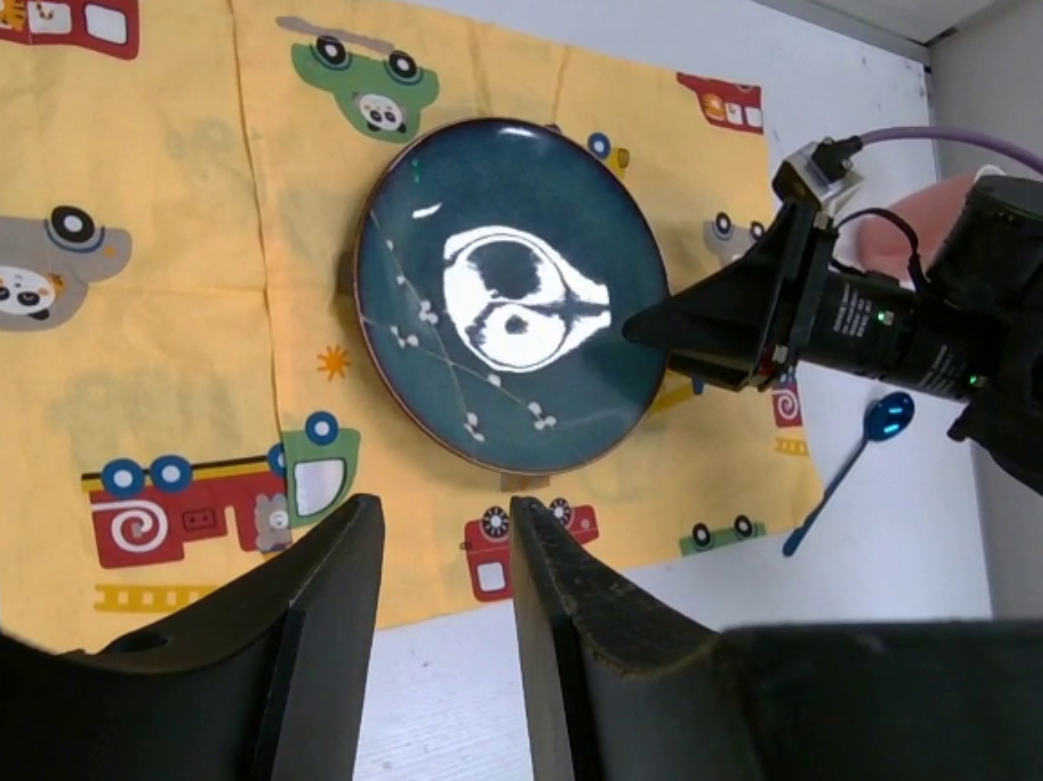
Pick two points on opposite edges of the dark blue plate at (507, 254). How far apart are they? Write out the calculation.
Real size ≈ 21.3 cm
Opposite edges: (511, 122), (511, 472)
Size in the image = 472 - 122 = 350 px
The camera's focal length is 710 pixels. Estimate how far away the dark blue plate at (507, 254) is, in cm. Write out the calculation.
Depth = focal length × real size / size in the image = 710 × 21.3 / 350 = 43.2 cm
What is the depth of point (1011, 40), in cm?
72.5
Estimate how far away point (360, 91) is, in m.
0.405
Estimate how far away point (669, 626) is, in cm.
7.8
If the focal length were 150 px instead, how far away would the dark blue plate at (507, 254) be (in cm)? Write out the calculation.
Depth = focal length × real size / size in the image = 150 × 21.3 / 350 = 9.1 cm
